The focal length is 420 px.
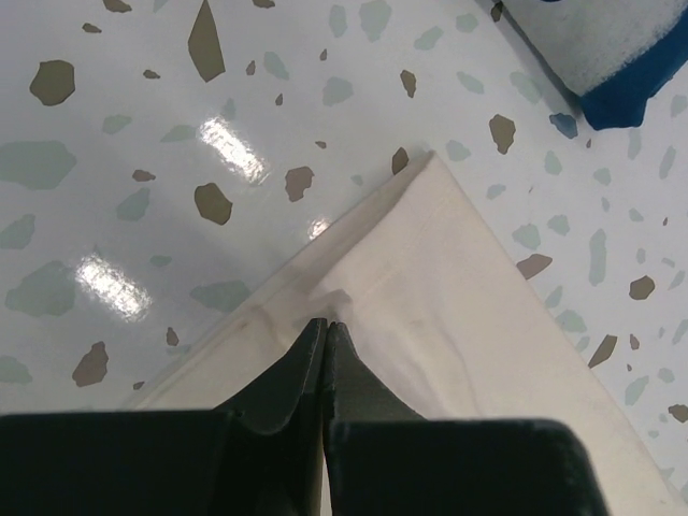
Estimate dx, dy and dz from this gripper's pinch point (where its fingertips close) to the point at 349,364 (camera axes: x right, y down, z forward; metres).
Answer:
(0.008, 0.000, -0.047)

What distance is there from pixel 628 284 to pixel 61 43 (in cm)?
30.7

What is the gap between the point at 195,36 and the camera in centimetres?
17.5

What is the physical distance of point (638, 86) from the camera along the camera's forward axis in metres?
0.188

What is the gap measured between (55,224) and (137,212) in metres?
0.032

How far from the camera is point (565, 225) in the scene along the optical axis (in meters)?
0.230

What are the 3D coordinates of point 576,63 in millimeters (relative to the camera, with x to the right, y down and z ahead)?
(104, -91, 191)

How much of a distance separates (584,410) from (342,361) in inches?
8.18

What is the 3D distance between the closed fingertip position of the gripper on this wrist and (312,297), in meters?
0.051

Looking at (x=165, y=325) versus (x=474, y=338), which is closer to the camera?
(x=165, y=325)

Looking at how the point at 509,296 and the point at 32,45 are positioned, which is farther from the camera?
the point at 509,296

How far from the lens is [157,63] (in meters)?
0.173

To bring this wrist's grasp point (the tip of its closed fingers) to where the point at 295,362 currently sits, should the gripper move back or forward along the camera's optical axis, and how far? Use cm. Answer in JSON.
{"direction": "back", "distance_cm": 4.6}

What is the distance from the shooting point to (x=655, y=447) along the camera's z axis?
0.264 m

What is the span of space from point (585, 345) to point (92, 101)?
277mm

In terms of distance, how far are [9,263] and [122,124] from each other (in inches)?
2.85

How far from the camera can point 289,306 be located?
0.646 feet

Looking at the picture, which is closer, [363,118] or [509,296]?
[363,118]

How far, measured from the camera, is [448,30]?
0.664ft

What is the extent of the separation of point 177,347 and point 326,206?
93 mm

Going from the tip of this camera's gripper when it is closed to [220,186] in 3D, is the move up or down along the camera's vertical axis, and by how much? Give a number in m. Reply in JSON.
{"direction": "up", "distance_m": 0.057}

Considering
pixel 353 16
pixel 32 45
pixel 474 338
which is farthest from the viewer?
pixel 474 338

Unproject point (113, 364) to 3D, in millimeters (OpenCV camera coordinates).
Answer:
(-104, 45, 181)

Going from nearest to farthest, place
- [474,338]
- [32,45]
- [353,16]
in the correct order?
[32,45] < [353,16] < [474,338]

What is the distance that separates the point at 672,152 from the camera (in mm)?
243

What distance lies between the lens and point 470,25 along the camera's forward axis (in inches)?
8.07

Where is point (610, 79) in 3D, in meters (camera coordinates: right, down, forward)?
(0.117, -0.082, 0.187)
